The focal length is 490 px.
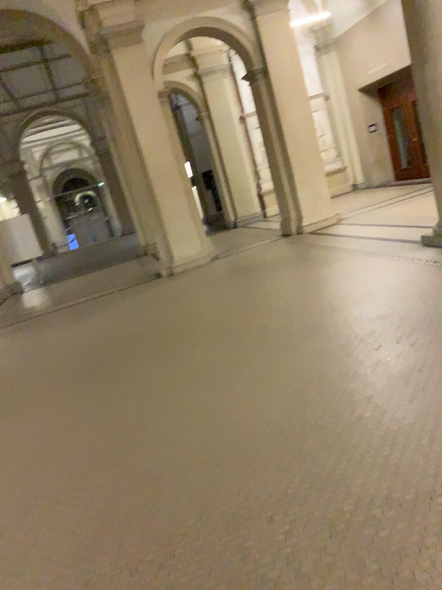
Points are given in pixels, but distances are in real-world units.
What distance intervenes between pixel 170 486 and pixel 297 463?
0.66m

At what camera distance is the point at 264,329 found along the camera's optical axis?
14.9 ft

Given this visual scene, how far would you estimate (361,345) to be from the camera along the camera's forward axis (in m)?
3.61

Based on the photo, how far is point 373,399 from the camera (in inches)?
111

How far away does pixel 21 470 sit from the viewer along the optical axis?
3174 mm

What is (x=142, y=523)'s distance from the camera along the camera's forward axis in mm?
2295

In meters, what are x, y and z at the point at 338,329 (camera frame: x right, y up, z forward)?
(0.98, -0.34, 4.05)

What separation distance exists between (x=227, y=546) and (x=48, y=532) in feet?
3.28

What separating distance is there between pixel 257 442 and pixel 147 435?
2.66ft

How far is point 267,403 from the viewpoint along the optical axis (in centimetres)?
312

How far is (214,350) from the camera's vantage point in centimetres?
435

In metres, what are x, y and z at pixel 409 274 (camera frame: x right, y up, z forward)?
(1.89, 0.14, 4.89)

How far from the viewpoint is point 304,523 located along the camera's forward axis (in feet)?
6.58

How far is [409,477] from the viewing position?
210 centimetres

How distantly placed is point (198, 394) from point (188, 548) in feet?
5.02

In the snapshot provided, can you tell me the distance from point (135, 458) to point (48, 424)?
1.22 meters

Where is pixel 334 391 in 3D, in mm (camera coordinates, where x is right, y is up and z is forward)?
(704, -637, 3029)
